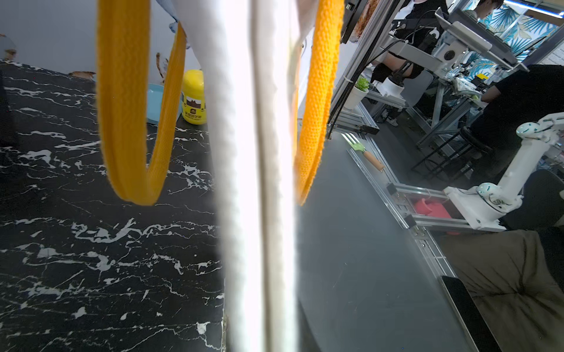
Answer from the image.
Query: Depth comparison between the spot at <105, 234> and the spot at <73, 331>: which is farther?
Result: spot at <105, 234>
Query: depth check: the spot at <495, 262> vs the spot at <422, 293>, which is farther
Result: spot at <495, 262>
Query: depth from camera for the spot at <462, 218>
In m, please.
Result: 0.662
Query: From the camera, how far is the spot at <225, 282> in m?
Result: 0.055
